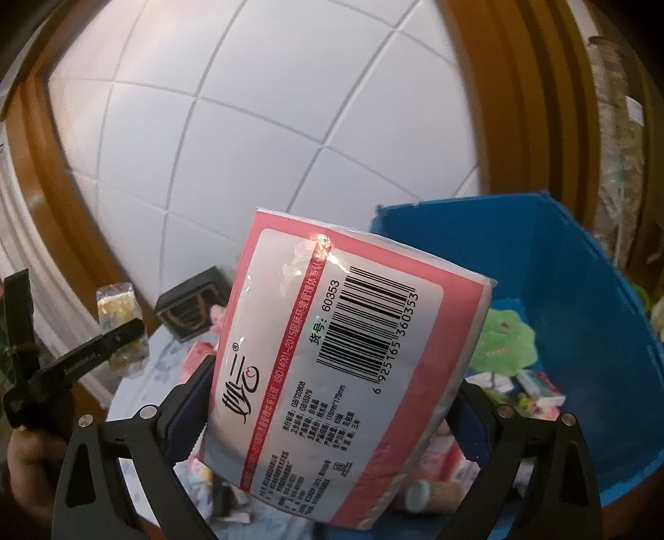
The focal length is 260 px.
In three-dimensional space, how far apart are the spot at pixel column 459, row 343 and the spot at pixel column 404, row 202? ~648 mm.
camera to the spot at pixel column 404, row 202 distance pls ~654 mm.
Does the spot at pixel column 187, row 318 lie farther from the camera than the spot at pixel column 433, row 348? Yes.
